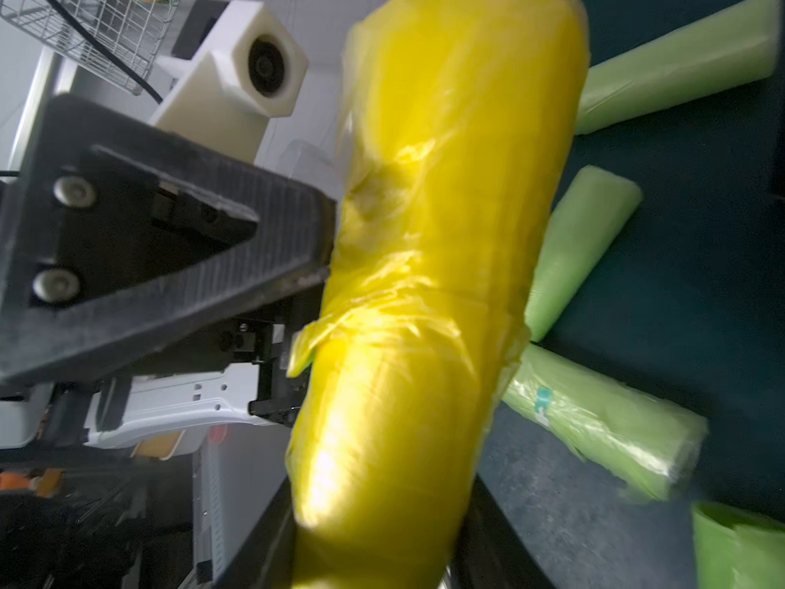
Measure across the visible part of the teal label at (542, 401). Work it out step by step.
Actual size ≈ 2.7 cm
Edges: (541, 423), (544, 387)
Size in pixels = √((544 - 541)² + (423 - 387)²) = 36 px
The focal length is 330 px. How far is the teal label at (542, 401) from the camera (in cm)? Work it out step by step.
Depth = focal length × actual size / size in pixels = 330 × 2.7 / 36 = 24.8 cm
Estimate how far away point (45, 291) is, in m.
0.064
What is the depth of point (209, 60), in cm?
9.3
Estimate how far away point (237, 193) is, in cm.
6.4
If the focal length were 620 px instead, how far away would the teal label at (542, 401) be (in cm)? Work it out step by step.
Depth = focal length × actual size / size in pixels = 620 × 2.7 / 36 = 46.5 cm
